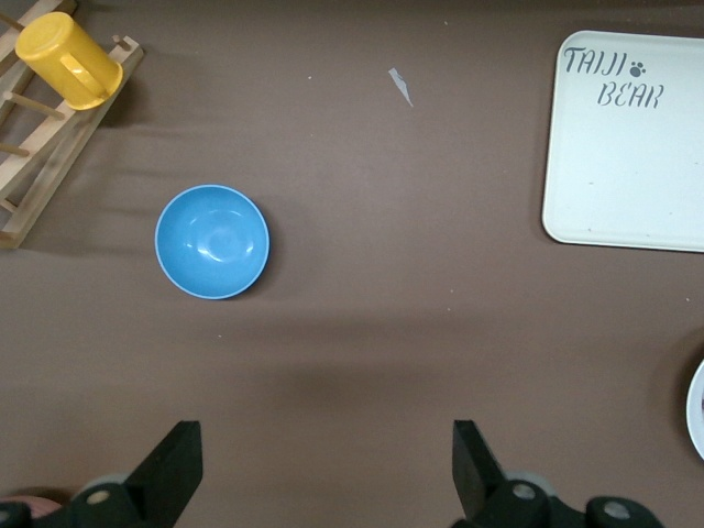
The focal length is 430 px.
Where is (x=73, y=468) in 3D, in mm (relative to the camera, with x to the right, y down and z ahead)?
(-383, 270, 573)

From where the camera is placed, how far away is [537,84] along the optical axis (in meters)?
0.540

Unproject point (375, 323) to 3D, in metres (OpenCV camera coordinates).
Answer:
(0.026, 0.072, 0.560)

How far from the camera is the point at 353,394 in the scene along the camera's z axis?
1.861 feet

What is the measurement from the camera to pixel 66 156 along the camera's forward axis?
52.5 cm

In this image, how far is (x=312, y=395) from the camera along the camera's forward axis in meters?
0.567

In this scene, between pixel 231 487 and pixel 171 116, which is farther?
pixel 231 487

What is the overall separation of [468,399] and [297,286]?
27.3 cm

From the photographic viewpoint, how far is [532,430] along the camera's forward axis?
1.878ft

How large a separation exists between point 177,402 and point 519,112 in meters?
0.586

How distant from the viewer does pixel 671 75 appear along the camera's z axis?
53.8 centimetres

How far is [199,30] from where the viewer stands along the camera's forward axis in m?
0.531

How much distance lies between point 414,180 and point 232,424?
401 mm

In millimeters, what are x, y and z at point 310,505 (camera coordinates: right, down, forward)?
(-61, 323, 578)

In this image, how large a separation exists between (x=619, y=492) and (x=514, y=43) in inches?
24.25

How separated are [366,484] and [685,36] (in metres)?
0.713

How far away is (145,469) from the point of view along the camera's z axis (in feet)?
0.383

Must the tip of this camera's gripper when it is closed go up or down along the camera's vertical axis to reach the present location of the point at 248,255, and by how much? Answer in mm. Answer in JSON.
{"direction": "up", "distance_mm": 79}

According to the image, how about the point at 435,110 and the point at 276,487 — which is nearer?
the point at 435,110

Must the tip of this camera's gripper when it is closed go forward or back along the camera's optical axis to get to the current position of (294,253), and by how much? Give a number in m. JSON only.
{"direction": "forward", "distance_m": 0.389}

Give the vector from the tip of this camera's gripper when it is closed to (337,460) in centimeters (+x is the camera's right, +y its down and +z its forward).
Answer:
(-1.4, 19.7, 41.0)

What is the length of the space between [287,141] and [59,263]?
0.338 m

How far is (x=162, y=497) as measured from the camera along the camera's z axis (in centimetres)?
12.0

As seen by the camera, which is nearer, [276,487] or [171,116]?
[171,116]

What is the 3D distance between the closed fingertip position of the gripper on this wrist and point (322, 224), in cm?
40.5
